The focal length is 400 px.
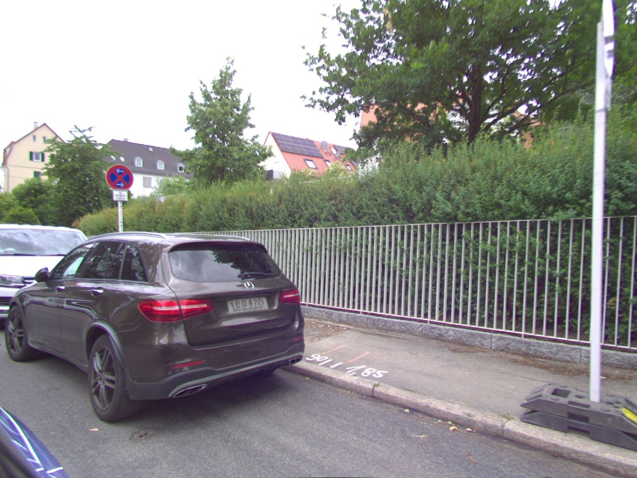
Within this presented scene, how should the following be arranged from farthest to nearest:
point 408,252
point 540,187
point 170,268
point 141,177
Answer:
point 141,177
point 408,252
point 540,187
point 170,268

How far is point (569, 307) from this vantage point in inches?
186

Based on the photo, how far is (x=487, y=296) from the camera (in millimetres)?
5574

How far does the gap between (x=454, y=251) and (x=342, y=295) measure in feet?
7.88

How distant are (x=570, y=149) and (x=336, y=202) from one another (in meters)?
3.75

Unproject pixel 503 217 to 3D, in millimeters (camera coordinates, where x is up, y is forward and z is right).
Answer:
(274, 5182, 2474)

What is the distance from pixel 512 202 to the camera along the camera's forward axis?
504cm

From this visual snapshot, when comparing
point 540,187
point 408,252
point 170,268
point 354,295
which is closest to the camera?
point 170,268

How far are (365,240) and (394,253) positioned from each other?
0.72 meters

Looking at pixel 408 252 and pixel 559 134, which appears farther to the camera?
pixel 408 252

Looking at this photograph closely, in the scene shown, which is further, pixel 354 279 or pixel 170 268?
pixel 354 279

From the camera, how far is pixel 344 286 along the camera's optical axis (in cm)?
750

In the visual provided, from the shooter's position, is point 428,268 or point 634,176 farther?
point 428,268

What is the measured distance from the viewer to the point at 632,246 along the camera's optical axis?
4226 mm

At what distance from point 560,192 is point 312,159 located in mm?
42929

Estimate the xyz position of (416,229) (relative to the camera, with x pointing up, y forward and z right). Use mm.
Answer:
(146, 6021, 1511)

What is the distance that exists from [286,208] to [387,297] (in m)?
2.81

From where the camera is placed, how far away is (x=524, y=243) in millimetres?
5052

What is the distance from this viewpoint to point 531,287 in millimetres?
5037

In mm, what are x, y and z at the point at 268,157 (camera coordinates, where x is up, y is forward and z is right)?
(3594, 18233, -2252)

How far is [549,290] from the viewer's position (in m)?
5.12

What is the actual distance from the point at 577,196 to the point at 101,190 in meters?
42.3

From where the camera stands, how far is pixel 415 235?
19.9 feet
